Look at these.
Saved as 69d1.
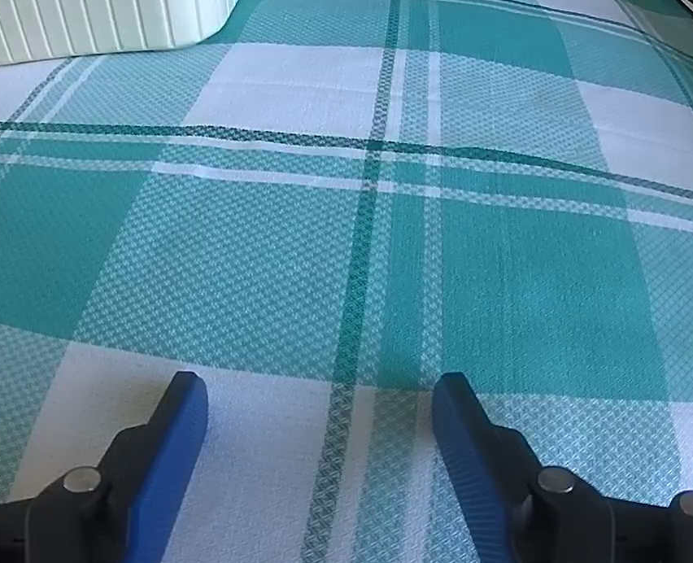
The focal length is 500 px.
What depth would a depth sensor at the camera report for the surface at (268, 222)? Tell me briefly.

It's roughly 15.9 centimeters from the lens.

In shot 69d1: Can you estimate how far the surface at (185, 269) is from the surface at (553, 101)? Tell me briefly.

Best guess: 18.0 centimeters.

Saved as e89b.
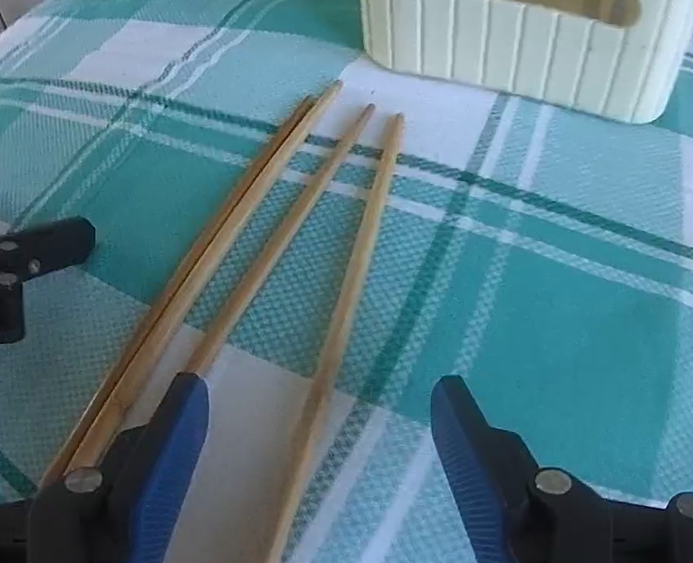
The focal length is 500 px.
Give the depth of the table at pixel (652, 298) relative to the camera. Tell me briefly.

15.3 centimeters.

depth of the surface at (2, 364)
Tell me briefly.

The surface at (2, 364) sits about 15.4 centimeters away.

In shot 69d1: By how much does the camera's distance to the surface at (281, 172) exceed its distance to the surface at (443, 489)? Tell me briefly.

About 6.1 centimeters.

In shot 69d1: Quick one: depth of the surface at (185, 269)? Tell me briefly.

14.6 centimeters from the camera.

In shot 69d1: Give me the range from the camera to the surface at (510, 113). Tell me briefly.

That's 20.2 centimeters.

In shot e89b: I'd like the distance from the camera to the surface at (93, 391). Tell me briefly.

Around 14.8 centimeters.

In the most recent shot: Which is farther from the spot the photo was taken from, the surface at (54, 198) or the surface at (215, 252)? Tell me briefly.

Looks like the surface at (54, 198).

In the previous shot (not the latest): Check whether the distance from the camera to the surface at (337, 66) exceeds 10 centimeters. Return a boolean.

true

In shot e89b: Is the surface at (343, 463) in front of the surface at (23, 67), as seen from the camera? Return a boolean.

true

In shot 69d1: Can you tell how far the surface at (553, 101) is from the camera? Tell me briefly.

I'd estimate 21.1 centimeters.

